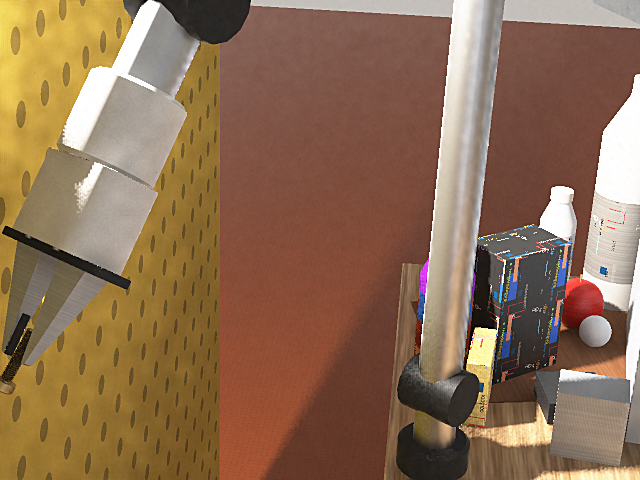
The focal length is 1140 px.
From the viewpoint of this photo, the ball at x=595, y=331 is 56 inches away.
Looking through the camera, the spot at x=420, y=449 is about 46 inches away.
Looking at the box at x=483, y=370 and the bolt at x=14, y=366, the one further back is the box.
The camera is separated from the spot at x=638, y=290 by 54 inches.
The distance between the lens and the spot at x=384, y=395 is 97 inches.
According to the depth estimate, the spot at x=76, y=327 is 39 inches from the camera.
